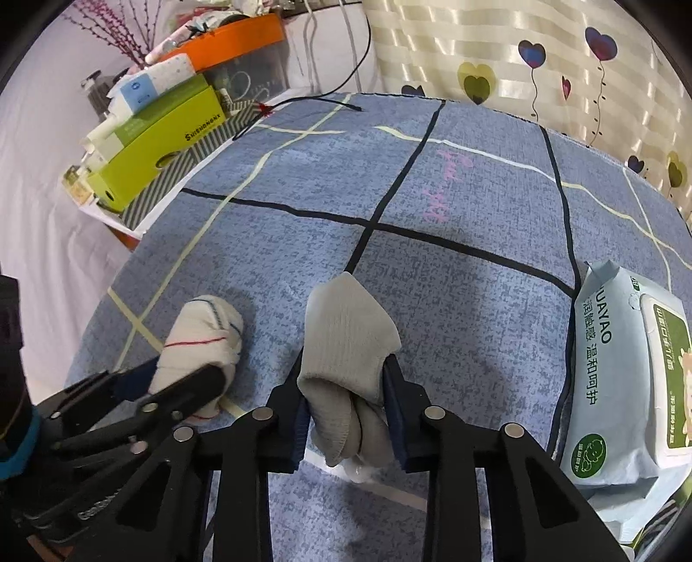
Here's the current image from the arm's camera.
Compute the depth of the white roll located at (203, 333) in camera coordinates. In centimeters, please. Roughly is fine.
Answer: It's about 13 cm away.
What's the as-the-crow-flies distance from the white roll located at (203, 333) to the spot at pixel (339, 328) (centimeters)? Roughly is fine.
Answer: About 8 cm.
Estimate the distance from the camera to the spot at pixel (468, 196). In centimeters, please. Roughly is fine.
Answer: It's roughly 20 cm from the lens.
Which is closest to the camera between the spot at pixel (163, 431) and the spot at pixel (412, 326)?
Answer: The spot at pixel (163, 431).
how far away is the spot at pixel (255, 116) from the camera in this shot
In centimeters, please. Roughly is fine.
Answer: The spot at pixel (255, 116) sits about 40 cm away.
